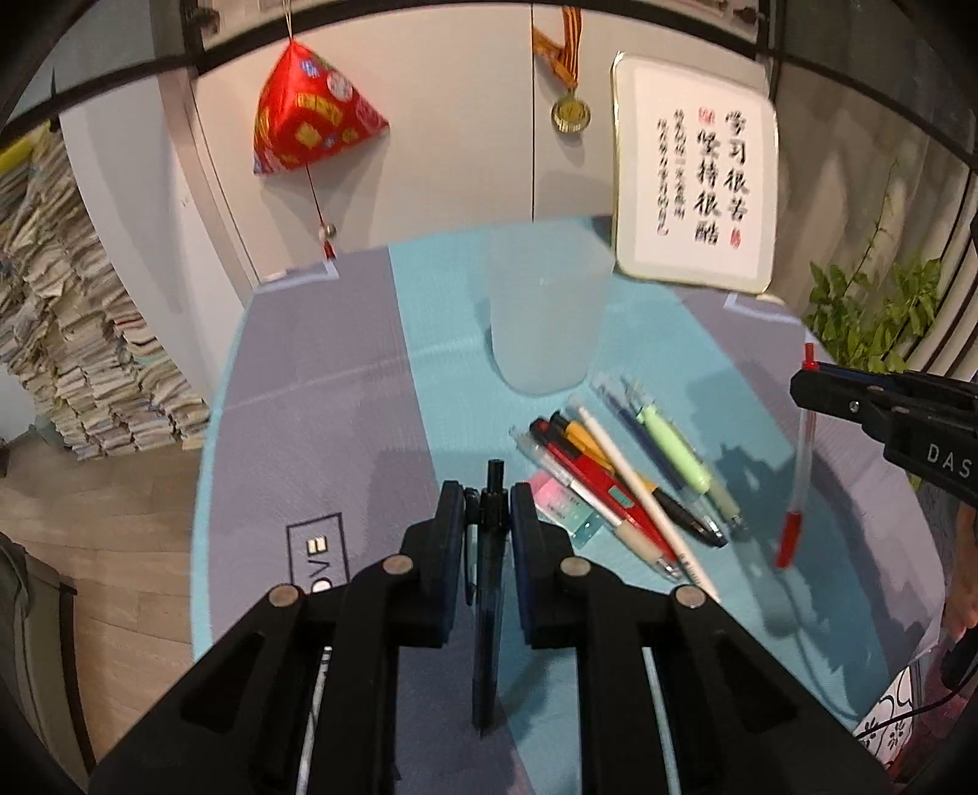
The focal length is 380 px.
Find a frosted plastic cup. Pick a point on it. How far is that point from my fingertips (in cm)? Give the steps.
Where the fingertips would meet: at (490, 496), depth ≈ 13.1 cm
Frosted plastic cup: at (548, 269), depth ≈ 18.4 cm
Forward = object depth - fingertip depth = 18.4 - 13.1 = 5.3 cm
Right of the fingertips ≈ 3.0 cm
Down from the fingertips ≈ -10.2 cm
Distance = sqrt(forward^2 + right^2 + down^2) = sqrt(5.3^2 + 3.0^2 + (-10.2)^2) = 11.9 cm
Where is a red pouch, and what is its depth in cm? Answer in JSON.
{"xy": [310, 114], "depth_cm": 29.7}
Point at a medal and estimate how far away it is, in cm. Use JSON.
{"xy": [572, 114], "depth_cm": 46.3}
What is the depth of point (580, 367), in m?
0.245
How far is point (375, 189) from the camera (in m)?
0.517
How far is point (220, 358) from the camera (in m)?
0.603
